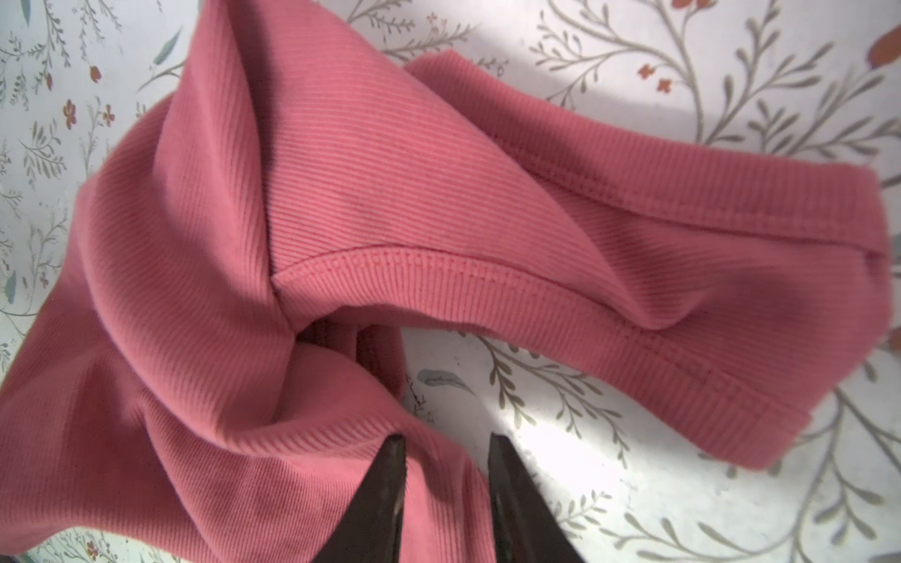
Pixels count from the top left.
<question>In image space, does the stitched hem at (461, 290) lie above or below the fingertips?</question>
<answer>The stitched hem at (461, 290) appears above the fingertips in the photo.</answer>
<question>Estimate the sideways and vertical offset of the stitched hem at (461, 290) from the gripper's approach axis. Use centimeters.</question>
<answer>The gripper should go 0.5cm to the right and 4.5cm up.</answer>
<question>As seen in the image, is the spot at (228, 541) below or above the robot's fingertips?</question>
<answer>In the image, the spot at (228, 541) is below the robot's fingertips.</answer>
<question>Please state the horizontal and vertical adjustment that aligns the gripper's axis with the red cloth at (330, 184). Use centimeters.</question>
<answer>The sideways and vertical offset from the gripper's axis to the red cloth at (330, 184) is 3.1cm to the left and 6.9cm up.</answer>
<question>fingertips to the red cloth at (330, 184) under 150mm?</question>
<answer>yes</answer>
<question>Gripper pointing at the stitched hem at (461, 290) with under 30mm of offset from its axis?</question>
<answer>no</answer>
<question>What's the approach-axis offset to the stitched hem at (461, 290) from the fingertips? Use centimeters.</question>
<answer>It's 1.3cm.</answer>
